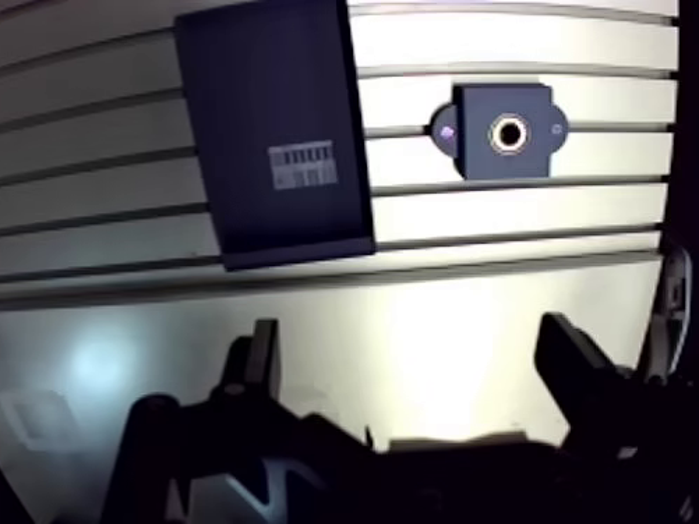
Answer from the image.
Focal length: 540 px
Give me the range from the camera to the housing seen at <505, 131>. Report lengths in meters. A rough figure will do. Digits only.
0.40

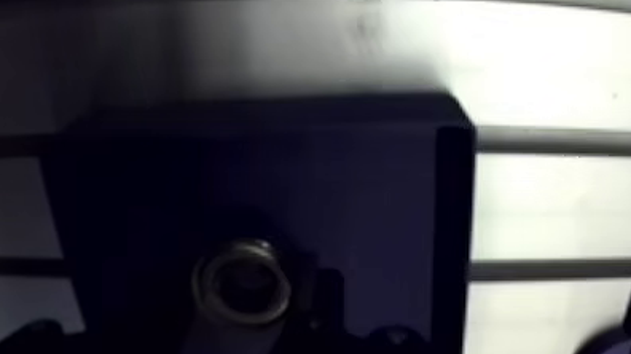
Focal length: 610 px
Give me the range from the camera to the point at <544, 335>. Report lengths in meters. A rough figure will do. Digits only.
0.22

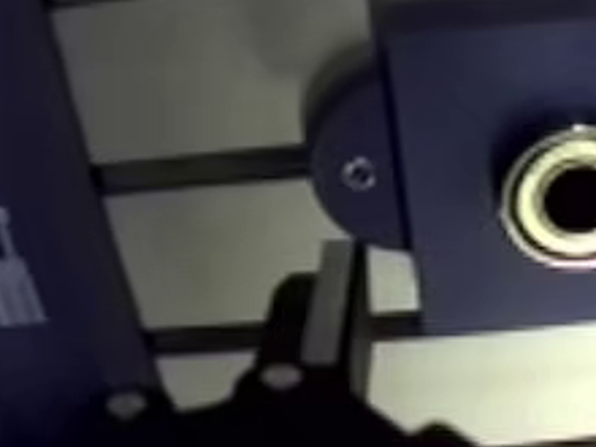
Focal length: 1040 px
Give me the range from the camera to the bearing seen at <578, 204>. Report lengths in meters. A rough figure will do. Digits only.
0.22

